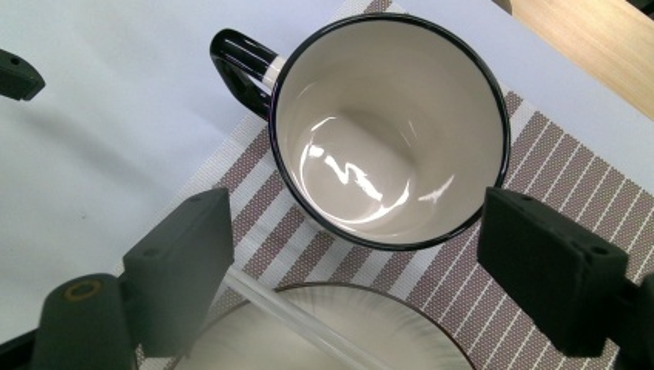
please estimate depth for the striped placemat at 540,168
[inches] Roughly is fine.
9 in

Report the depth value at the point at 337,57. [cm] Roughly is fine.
15 cm

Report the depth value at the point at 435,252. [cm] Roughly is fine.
21 cm

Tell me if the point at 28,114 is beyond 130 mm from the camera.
yes

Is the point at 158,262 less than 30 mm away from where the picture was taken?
no

